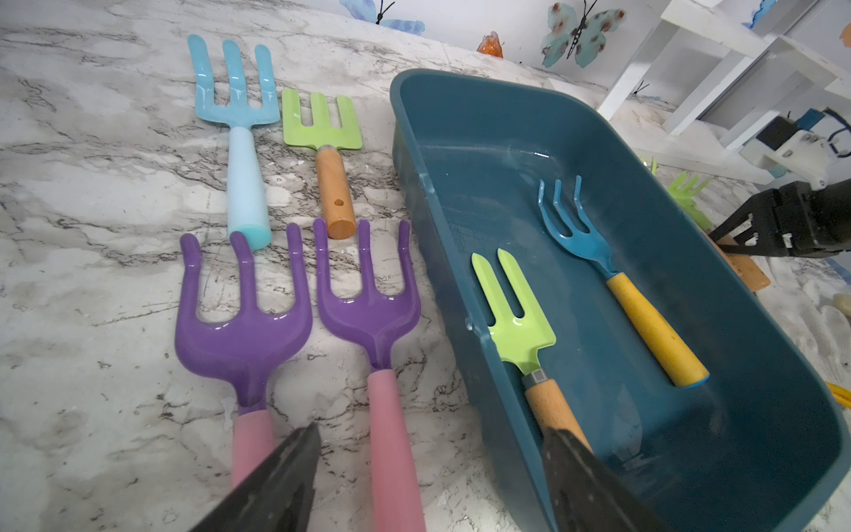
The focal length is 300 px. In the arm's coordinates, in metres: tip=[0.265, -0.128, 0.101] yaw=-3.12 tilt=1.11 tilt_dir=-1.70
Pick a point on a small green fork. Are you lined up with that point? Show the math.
Small green fork: at (322, 125)
Where the gripper would land if lowered vertically: (389, 462)
Offset right in the image ≈ -0.085 m
Offset up in the image ≈ 0.260 m
Image right, in the arm's axes = (cos(yaw), sin(yaw)) = (cos(-3.12), sin(-3.12)) = (-1.000, -0.022)
Image up, in the arm's axes = (-sin(yaw), cos(yaw)) = (0.022, -1.000)
Move = offset right × image right + offset up × image up = -0.085 × (-1.000, -0.022) + 0.260 × (0.022, -1.000) = (0.091, -0.258) m
Goal = tip + move = (0.265, -0.128) + (0.091, -0.258) = (0.356, -0.386) m
Distance to move = √(0.091² + (-0.258)²) = 0.274 m
Lined up (within 0.02 m)? 0.274 ≥ 0.02, so no
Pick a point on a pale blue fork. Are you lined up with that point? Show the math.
Pale blue fork: at (236, 91)
Where the gripper would land if lowered vertically: (389, 462)
Offset right in the image ≈ -0.164 m
Offset up in the image ≈ 0.272 m
Image right, in the arm's axes = (cos(yaw), sin(yaw)) = (cos(-3.12), sin(-3.12)) = (-1.000, -0.022)
Image up, in the arm's axes = (-sin(yaw), cos(yaw)) = (0.022, -1.000)
Move = offset right × image right + offset up × image up = -0.164 × (-1.000, -0.022) + 0.272 × (0.022, -1.000) = (0.170, -0.268) m
Goal = tip + move = (0.265, -0.128) + (0.170, -0.268) = (0.435, -0.396) m
Distance to move = √(0.170² + (-0.268)²) = 0.317 m
Lined up (within 0.02 m)? 0.317 ≥ 0.02, so no
